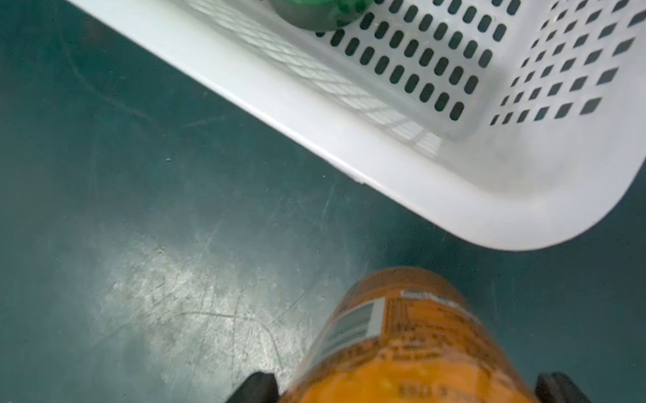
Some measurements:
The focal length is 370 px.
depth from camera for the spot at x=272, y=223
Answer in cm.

Close to 22.3 cm.

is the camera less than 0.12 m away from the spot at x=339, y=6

No.

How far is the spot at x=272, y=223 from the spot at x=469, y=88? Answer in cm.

Estimated: 13.3 cm.

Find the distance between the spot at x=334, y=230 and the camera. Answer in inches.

8.5 in, roughly.

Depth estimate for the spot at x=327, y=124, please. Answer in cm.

Roughly 10.7 cm.

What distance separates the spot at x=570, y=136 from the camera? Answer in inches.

Close to 4.1 in.

